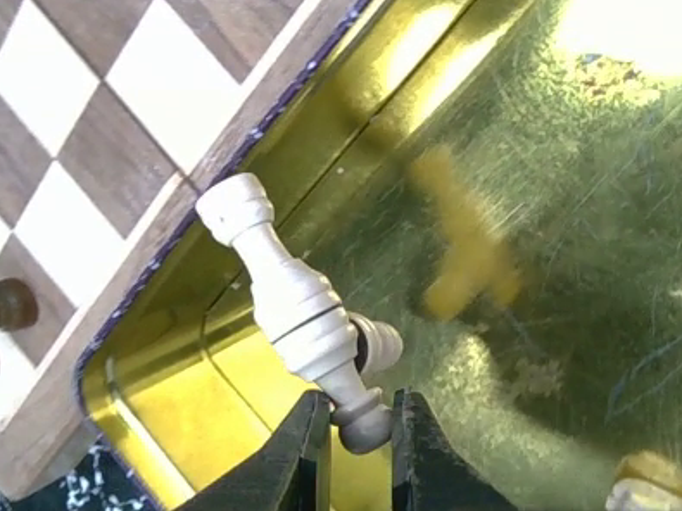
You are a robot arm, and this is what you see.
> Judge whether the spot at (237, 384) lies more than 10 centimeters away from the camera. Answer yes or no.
yes
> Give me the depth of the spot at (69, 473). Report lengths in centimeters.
That's 27.7 centimeters.
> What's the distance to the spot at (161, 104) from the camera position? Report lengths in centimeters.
That's 19.3 centimeters.
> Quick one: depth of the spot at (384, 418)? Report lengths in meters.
Estimated at 0.143 meters.
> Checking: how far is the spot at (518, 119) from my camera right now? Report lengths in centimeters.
Around 17.2 centimeters.
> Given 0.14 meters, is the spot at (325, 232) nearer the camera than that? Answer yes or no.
no
